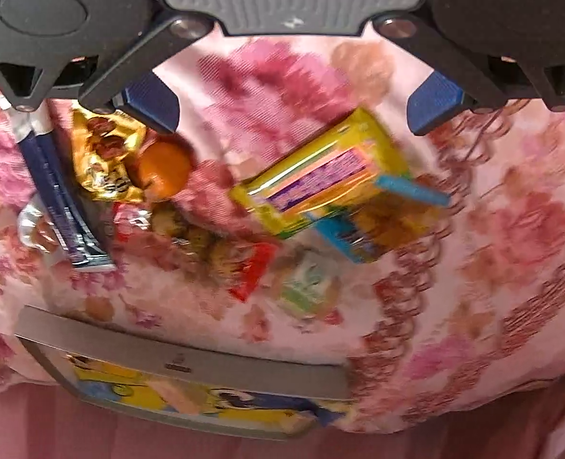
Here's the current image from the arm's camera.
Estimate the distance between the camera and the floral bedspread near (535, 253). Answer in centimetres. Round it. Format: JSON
{"answer_cm": 24}
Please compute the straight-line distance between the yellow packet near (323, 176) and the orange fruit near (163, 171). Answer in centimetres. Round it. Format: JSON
{"answer_cm": 10}
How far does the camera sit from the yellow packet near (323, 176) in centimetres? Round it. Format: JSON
{"answer_cm": 22}
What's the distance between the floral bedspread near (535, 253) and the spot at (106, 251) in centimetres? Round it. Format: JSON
{"answer_cm": 37}
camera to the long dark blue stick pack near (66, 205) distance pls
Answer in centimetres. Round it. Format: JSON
{"answer_cm": 25}
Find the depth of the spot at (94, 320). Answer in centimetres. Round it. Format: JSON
{"answer_cm": 31}
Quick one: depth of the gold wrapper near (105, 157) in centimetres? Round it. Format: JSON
{"answer_cm": 23}
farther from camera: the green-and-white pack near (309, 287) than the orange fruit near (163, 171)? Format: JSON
{"answer": true}
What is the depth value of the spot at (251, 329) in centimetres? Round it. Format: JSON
{"answer_cm": 30}
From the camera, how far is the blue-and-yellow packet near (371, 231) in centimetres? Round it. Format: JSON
{"answer_cm": 23}
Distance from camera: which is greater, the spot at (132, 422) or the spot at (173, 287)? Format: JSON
{"answer": "spot at (132, 422)"}
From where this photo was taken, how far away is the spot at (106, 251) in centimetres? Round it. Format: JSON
{"answer_cm": 29}
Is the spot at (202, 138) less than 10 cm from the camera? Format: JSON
{"answer": false}
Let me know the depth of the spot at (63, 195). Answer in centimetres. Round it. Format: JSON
{"answer_cm": 25}
